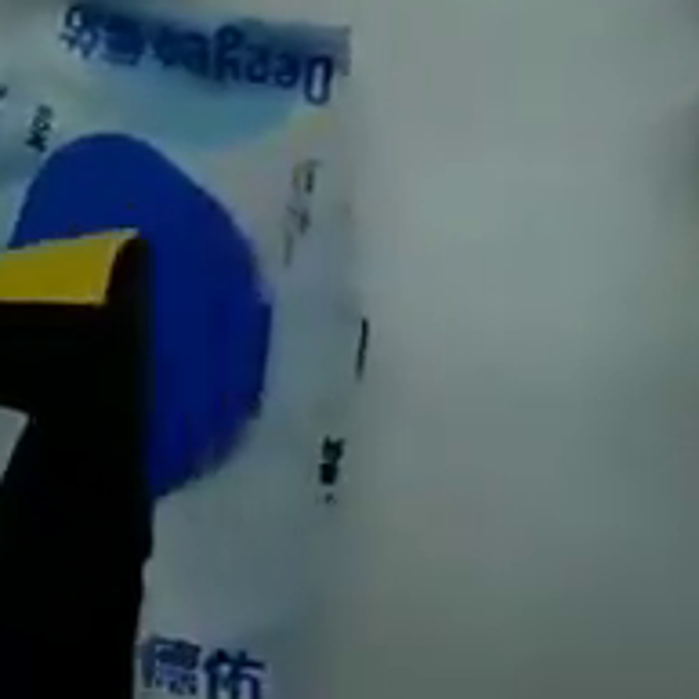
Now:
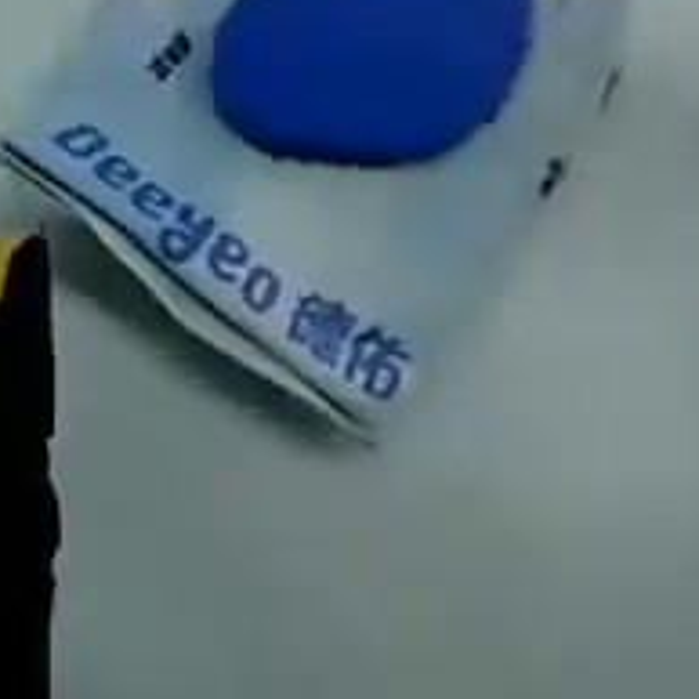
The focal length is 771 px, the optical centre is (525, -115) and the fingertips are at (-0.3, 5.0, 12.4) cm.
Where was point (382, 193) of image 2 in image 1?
[179, 520]
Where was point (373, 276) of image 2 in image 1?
[200, 604]
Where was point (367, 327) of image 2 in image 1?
[212, 652]
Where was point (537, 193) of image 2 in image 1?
[321, 481]
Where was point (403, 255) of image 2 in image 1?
[220, 574]
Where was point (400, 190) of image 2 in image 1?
[196, 509]
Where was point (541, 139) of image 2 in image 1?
[309, 421]
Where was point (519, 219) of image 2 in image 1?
[314, 508]
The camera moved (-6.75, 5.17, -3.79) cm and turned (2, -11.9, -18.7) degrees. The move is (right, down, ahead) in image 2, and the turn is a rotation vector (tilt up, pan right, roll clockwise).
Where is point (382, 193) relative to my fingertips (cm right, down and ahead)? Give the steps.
In image 1: (179, 520)
Lens distortion: too large to triangulate
Depth ~ 17.5 cm
Right of the camera ~ -3.5 cm
Down from the camera ~ 7.5 cm
From the fingertips = (right, down, depth) - fingertips = (-3.5, 7.5, 17.5) - (-0.3, 5.0, 12.4) = (-3.2, 2.5, 5.1) cm
If I closed now, would that point be between the fingertips? no
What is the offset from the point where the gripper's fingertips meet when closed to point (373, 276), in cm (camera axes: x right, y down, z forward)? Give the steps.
In image 1: (200, 604)
Lens distortion: too large to triangulate
Depth ~ 15.7 cm
Right of the camera ~ -3.4 cm
Down from the camera ~ 8.9 cm
From the fingertips = (right, down, depth) - fingertips = (-3.4, 8.9, 15.7) - (-0.3, 5.0, 12.4) = (-3.1, 3.9, 3.3) cm
If I closed now, would that point be between the fingertips? no
